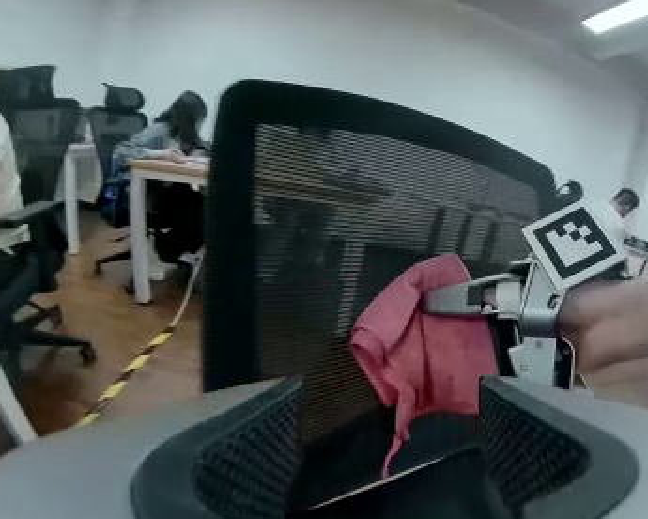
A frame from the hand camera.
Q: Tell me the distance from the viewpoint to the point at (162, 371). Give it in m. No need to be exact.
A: The point at (162, 371) has a depth from the camera of 1.1 m.
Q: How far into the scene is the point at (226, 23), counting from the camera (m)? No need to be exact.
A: Looking through the camera, the point at (226, 23) is about 2.1 m away.
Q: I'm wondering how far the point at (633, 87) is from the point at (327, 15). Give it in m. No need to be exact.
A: The estimated distance from the point at (633, 87) to the point at (327, 15) is 3.6 m.
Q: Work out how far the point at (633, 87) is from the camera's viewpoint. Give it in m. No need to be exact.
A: The camera is separated from the point at (633, 87) by 1.7 m.
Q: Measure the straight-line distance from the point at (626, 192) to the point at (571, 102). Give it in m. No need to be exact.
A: The Euclidean distance from the point at (626, 192) to the point at (571, 102) measures 1.3 m.
